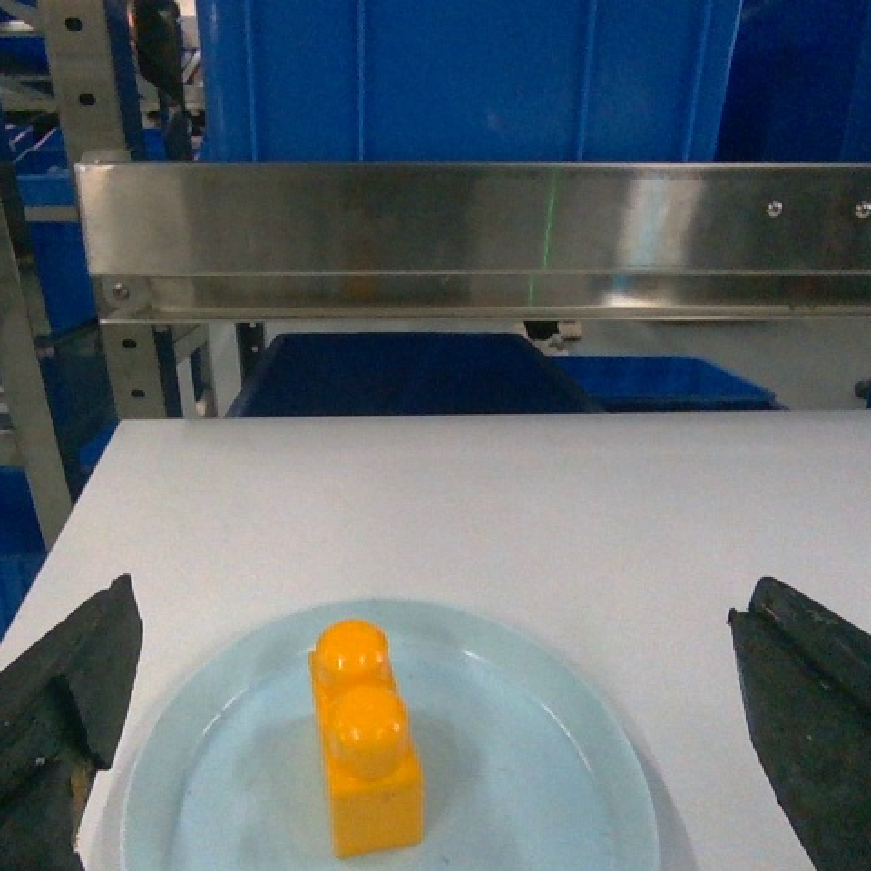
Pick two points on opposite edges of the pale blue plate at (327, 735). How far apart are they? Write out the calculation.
True span ~ 17.9 cm
Edges: (151, 735), (625, 735)
Apparent span = 625 - 151 = 474 px
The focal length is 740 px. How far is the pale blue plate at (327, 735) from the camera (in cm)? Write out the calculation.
Depth = focal length * true span / apparent span = 740 * 17.9 / 474 = 27.9 cm
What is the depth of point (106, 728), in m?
0.093
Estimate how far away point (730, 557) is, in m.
0.402
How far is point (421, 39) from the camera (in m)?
0.424
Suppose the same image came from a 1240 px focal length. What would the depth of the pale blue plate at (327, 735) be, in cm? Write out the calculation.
Depth = focal length * true span / apparent span = 1240 * 17.9 / 474 = 46.8 cm
